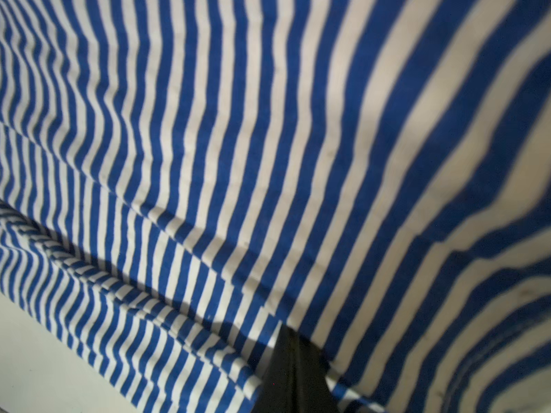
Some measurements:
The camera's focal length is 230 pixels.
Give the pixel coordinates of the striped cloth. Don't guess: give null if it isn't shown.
277,143
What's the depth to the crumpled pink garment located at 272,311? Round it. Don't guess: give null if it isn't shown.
null
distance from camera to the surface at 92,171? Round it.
About 11cm
